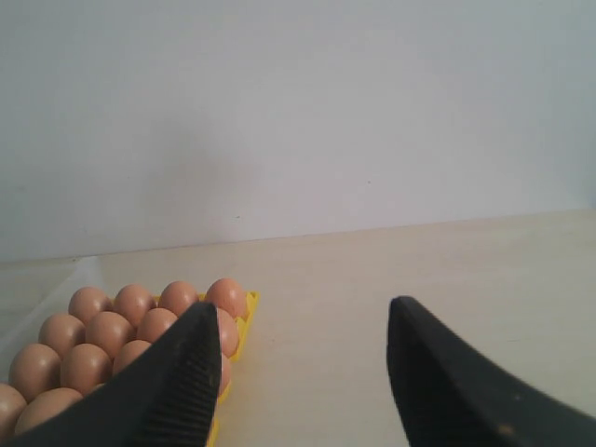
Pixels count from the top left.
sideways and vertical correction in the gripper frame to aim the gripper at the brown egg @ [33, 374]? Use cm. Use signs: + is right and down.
(-21.2, 18.5)
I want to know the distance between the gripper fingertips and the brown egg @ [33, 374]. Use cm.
34.9
